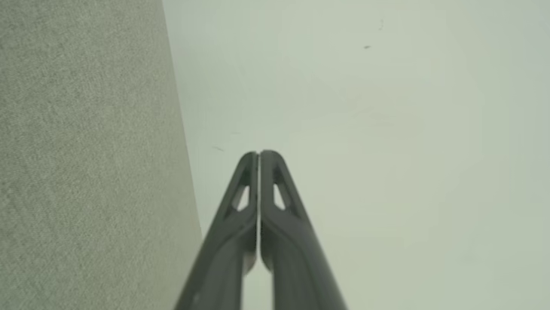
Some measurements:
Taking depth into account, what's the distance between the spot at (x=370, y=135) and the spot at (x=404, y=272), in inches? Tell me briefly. Around 13.3 inches.
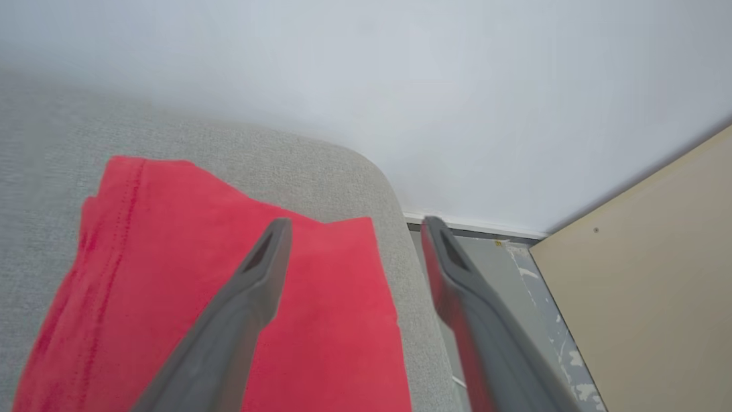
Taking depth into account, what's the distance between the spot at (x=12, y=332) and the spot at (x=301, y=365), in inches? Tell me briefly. Around 6.0 inches.
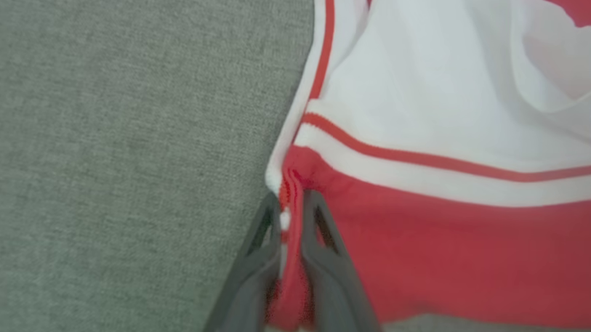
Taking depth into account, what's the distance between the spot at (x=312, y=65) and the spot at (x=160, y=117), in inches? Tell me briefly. Around 2.4 inches.
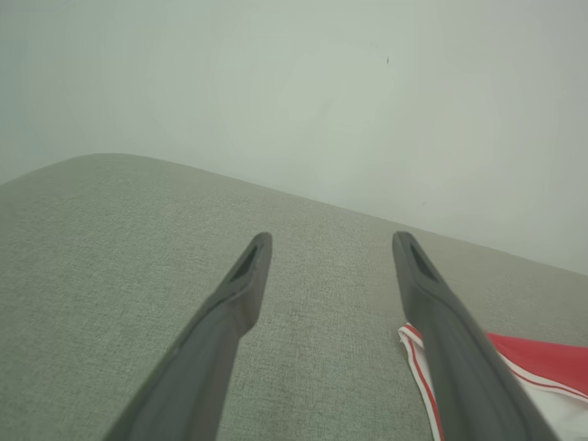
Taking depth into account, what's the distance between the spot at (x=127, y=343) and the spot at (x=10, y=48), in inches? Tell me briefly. Around 27.8 inches.
